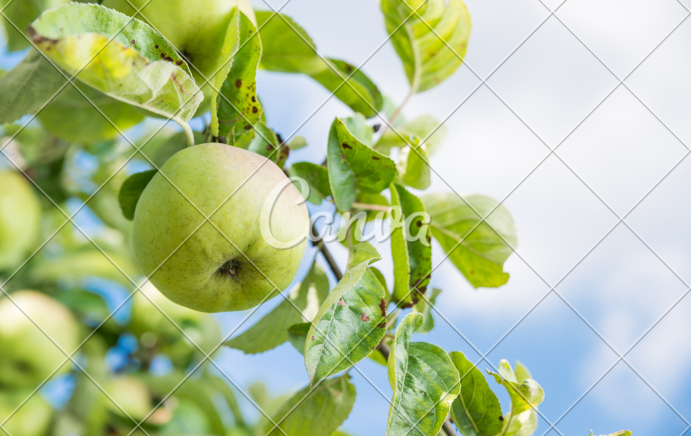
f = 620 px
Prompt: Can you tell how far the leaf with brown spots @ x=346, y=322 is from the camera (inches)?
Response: 9.7 inches.

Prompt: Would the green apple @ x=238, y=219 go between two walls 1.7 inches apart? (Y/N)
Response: N.

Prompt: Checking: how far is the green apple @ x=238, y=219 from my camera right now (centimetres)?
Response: 24.6 centimetres.

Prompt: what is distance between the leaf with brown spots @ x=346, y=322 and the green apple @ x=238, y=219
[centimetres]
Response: 5.9 centimetres.

